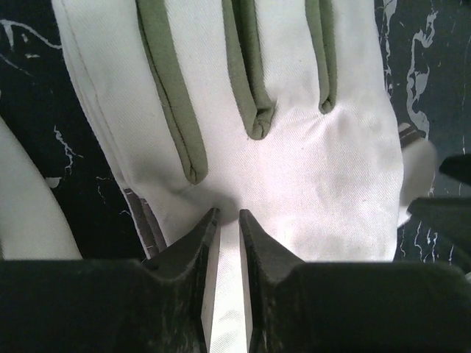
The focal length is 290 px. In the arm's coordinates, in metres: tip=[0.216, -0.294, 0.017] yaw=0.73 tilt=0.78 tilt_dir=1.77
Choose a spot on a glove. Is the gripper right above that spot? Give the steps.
Glove: at (234, 106)
Going straight down, the gripper lands at: (227, 214)
Gap right in the picture ≈ 0.001 m
Gap up in the picture ≈ 0.055 m
Picture right, in the arm's axes = (cos(yaw), sin(yaw)) = (cos(0.73), sin(0.73)) = (0.745, 0.667)
Picture up, in the arm's axes = (-sin(yaw), cos(yaw)) = (-0.667, 0.745)
Move = gap right × picture right + gap up × picture up = 0.001 × (0.745, 0.667) + 0.055 × (-0.667, 0.745) = (-0.036, 0.042) m
Goal = tip + move = (0.216, -0.294) + (-0.036, 0.042) = (0.180, -0.252) m
Distance to move = √((-0.036)² + 0.042²) = 0.055 m
Lined up (within 0.02 m)? 0.055 ≥ 0.02, so no
